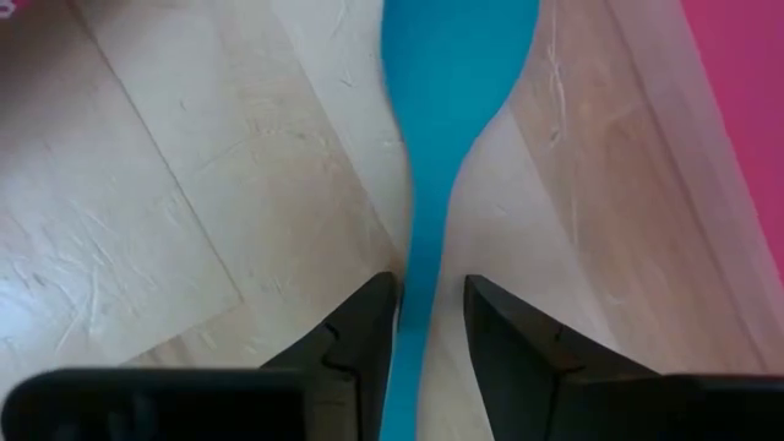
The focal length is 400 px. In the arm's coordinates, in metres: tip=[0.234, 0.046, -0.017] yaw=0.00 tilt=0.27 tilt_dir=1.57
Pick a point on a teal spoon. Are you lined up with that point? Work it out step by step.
Teal spoon: at (447, 135)
Going straight down, the gripper lands at: (431, 290)
Error right in the picture ~ 0.003 m
Error up in the picture ~ 0.042 m
Picture right, in the arm's axes = (cos(yaw), sin(yaw)) = (cos(0.00), sin(0.00)) = (1.000, 0.000)
Picture up, in the arm's axes = (-sin(yaw), cos(yaw)) = (0.000, 1.000)
Move = error right * picture right + error up * picture up = 0.003 * (1.000, 0.000) + 0.042 * (0.000, 1.000) = (0.003, 0.042) m
Target = tip + move = (0.234, 0.046) + (0.003, 0.042) = (0.237, 0.088) m
Distance to move = sqrt(0.003**2 + 0.042**2) = 0.042 m
Lined up (within 0.02 m)? 0.042 >= 0.02, so no
